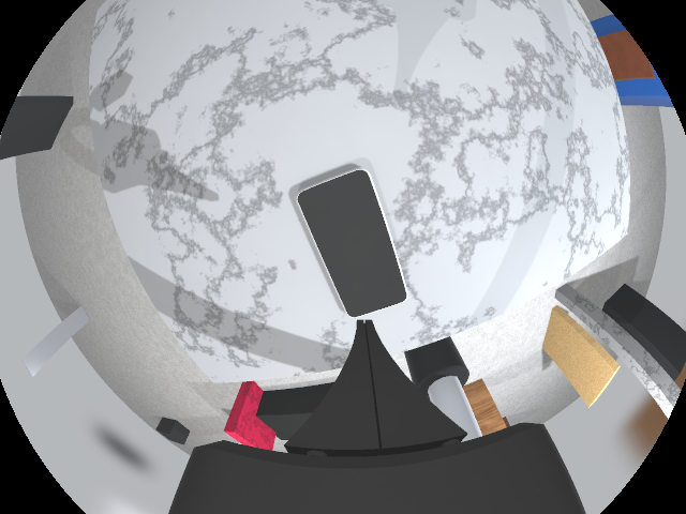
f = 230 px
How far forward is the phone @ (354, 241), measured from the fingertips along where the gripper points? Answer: roughly 10.1 cm
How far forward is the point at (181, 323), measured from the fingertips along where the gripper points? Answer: roughly 10.9 cm
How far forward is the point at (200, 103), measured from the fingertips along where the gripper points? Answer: roughly 10.6 cm
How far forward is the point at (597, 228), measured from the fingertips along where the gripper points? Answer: roughly 11.3 cm
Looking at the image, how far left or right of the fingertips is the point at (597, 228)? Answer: right: 42.1 cm
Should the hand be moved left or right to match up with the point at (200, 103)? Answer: left
